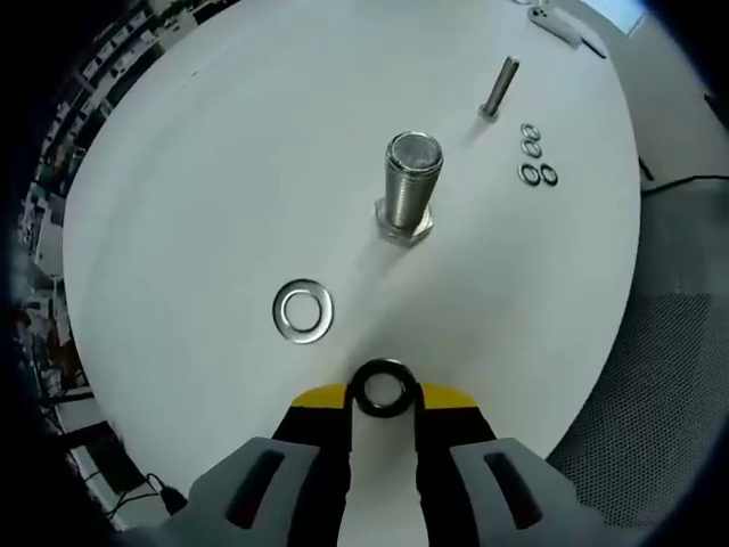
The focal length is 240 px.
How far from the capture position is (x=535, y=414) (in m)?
0.122

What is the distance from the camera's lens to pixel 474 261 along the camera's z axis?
5.35 inches

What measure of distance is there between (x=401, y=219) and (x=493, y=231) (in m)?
0.066

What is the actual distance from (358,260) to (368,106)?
12.3 centimetres

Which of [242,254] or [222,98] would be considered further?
[222,98]

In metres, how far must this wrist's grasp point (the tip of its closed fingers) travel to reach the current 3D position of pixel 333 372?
0.025

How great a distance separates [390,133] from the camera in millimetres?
148

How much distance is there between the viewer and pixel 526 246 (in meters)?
0.136

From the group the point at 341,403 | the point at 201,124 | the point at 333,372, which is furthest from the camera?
the point at 201,124

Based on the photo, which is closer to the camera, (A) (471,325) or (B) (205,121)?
(A) (471,325)

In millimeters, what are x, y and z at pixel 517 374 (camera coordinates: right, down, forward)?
(87, 61, 127)

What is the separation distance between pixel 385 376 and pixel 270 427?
8.7 centimetres

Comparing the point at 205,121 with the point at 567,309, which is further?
the point at 205,121

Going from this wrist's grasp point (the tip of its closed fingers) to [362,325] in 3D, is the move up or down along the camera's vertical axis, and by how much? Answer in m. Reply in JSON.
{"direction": "up", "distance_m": 0.024}

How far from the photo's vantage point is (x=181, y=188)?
0.486 ft

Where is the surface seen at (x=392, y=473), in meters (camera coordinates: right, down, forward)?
(0.008, 0.129, 0.120)

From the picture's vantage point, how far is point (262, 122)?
153 mm

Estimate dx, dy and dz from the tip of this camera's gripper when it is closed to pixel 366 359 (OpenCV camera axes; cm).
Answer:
(-0.5, -0.4, 0.6)

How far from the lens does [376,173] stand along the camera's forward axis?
0.144 meters

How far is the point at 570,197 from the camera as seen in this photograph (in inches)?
5.54

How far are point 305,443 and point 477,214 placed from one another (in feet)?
0.485

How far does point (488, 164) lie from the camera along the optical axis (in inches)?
5.66

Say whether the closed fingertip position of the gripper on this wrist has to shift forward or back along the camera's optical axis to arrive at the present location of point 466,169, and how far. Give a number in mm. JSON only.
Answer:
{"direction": "forward", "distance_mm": 19}

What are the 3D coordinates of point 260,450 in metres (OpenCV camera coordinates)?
(-0.036, 0.052, 0.052)

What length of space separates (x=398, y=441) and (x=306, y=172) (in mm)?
182

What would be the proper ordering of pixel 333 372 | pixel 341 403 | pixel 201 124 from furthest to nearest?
pixel 201 124
pixel 333 372
pixel 341 403

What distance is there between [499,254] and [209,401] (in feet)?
0.741
